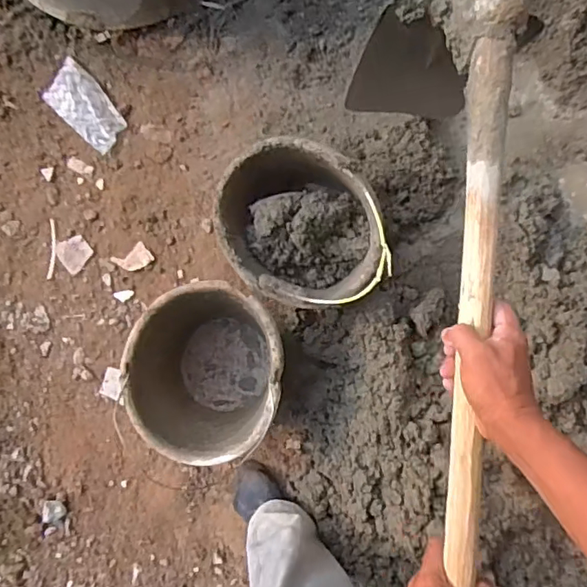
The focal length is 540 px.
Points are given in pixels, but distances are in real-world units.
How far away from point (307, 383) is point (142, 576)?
0.518 m

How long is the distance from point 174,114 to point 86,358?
1.725 ft

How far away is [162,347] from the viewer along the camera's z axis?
0.926m

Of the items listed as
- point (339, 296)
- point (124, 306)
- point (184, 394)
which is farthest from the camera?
point (124, 306)

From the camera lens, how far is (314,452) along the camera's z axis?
101.6 cm

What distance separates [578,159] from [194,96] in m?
0.753

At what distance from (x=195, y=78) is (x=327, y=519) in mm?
893

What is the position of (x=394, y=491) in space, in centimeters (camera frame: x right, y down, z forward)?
(17.0, 33.3, 87.2)

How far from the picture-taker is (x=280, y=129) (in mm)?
1073

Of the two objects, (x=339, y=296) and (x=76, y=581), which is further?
(x=76, y=581)

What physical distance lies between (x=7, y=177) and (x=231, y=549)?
35.78 inches

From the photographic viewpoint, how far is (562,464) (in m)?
0.382

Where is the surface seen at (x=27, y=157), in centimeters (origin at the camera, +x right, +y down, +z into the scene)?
(-55.8, -28.6, 121.5)

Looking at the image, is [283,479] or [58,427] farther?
[58,427]

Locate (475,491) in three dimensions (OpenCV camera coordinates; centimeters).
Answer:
(17.4, 18.8, 48.8)

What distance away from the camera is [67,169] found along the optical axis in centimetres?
119.7

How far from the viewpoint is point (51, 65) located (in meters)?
1.198

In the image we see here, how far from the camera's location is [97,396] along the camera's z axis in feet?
3.682

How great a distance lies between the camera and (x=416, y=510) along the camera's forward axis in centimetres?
83.7

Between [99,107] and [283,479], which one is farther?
[99,107]

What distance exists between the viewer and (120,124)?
1155 millimetres

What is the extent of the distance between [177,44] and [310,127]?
0.316 m

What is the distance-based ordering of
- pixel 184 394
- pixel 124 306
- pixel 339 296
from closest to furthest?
pixel 339 296, pixel 184 394, pixel 124 306
